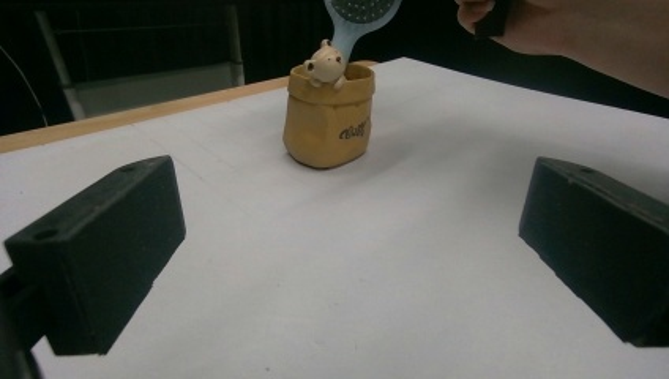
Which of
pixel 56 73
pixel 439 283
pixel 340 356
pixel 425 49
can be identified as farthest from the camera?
pixel 56 73

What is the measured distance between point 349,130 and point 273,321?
176 mm

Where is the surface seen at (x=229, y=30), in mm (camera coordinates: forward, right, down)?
(1726, -527, -804)

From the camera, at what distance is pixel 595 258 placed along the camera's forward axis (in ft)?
0.220

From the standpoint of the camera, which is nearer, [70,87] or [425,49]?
[425,49]

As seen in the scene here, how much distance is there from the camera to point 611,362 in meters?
0.168

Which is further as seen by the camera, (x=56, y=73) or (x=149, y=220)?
(x=56, y=73)

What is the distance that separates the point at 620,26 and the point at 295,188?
0.888ft

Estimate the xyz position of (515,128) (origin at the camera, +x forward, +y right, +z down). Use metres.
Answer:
(0.423, 0.226, -0.075)

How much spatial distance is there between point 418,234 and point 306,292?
94mm

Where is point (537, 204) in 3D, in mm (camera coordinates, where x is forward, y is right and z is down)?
(83, 50, 4)

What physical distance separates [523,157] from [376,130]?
158 mm

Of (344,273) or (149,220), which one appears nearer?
(149,220)

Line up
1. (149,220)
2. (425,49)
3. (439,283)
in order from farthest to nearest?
(425,49), (439,283), (149,220)

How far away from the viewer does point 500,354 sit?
168 mm

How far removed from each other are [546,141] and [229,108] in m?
0.385

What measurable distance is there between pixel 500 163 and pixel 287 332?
10.79 inches

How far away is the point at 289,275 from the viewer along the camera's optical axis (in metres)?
0.204

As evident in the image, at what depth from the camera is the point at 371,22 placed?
0.952 ft

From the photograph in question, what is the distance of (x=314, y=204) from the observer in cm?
26.6

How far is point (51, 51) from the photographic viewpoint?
1256mm

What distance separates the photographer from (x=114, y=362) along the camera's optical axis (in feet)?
0.506

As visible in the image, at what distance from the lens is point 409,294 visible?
0.646 ft
